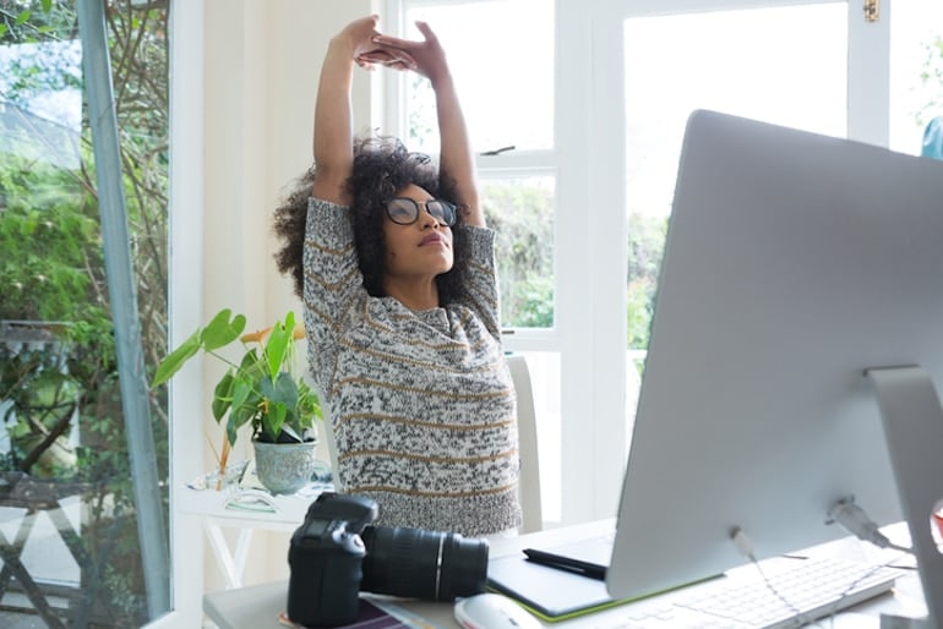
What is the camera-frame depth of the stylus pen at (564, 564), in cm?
93.4
